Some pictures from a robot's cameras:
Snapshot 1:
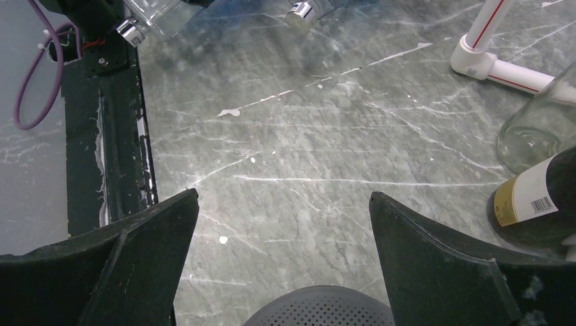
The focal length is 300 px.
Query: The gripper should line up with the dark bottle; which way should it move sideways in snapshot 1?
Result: right
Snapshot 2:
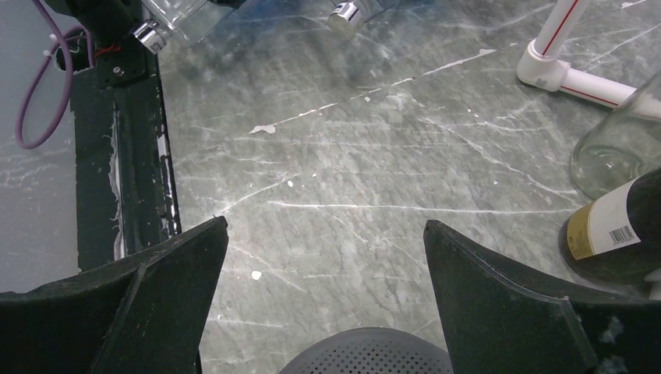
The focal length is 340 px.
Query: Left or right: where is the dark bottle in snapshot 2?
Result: right
